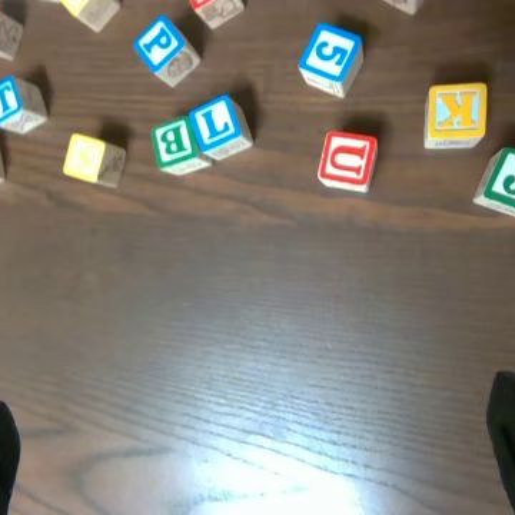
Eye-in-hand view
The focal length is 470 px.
If my eyes are on the red-faced block near (349,149) and I'm where the camera is, should I glance left or right to spot the yellow cube near (458,100)?
Right

Which side of the red-faced block near (349,149) needs a block so the yellow cube near (458,100) can't slide sideways into it, right or left, from the camera's view?
Right

